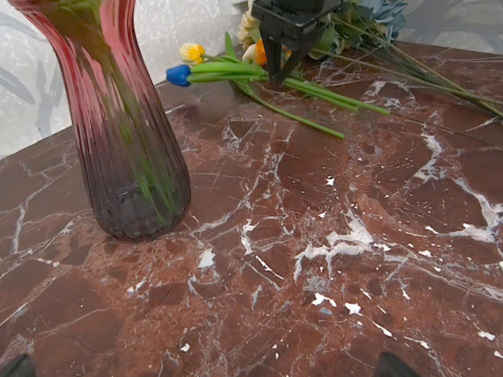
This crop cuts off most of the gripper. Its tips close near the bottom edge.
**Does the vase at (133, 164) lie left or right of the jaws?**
Left.

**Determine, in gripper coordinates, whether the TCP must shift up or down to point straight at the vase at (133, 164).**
Down.

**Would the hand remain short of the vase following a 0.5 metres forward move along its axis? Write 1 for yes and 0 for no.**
0

